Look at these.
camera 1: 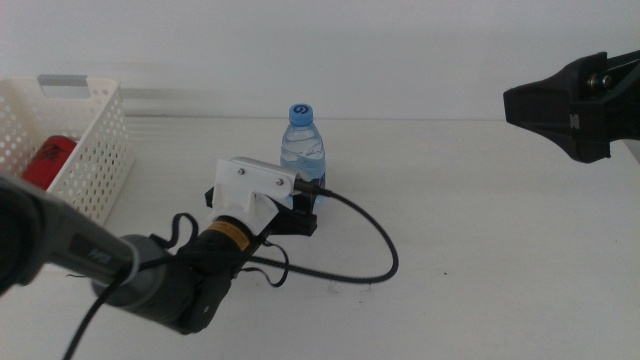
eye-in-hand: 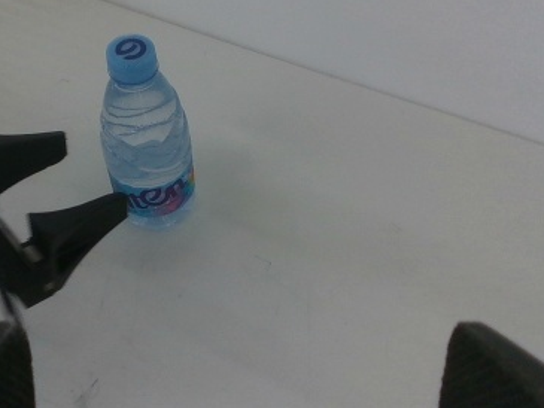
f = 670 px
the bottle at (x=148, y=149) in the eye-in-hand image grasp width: 2.5 inches.
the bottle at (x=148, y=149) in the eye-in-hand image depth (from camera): 18.5 inches.
